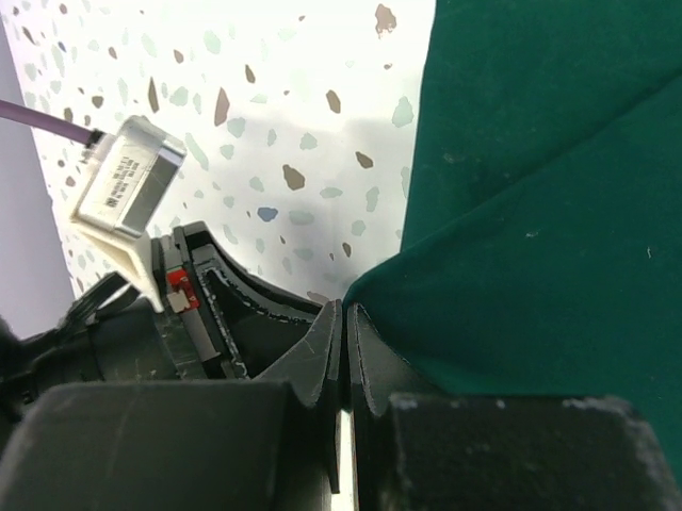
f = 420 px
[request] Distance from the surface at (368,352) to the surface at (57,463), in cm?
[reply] Approximately 7.2 cm.
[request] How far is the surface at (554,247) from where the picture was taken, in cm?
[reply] That's 19.1 cm.
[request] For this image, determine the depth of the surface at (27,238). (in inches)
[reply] Its depth is about 19.7 in.
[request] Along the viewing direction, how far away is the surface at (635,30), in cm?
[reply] It's roughly 15.4 cm from the lens.
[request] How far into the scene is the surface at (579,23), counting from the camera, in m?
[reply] Somewhere near 0.163 m.
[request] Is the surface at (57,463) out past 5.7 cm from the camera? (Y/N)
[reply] N
